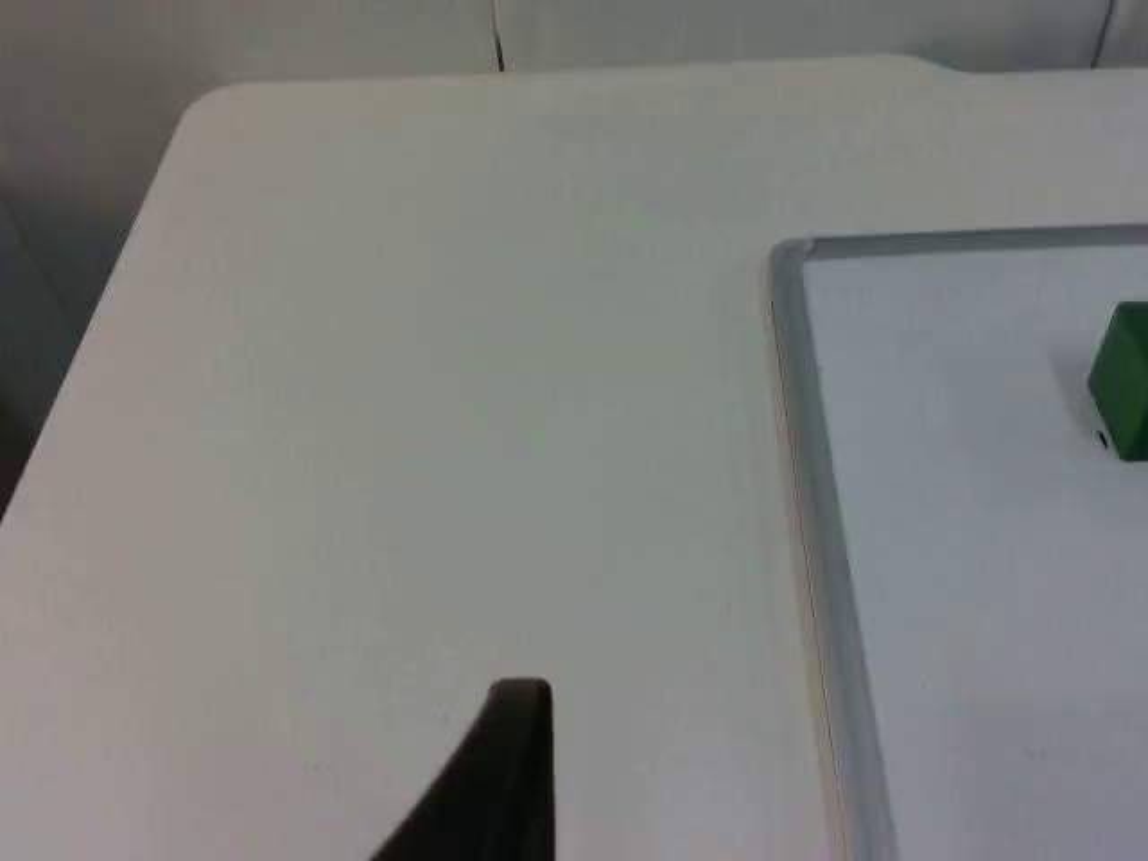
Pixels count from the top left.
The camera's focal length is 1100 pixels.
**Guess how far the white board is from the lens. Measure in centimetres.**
47.2

